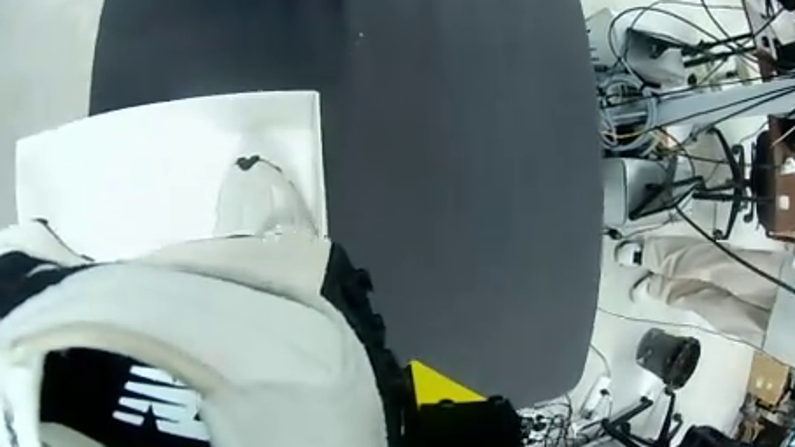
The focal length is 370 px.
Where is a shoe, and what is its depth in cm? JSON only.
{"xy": [263, 202], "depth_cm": 34.0}
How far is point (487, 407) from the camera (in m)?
0.079
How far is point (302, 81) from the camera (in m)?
0.393
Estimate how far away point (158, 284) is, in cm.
8.0
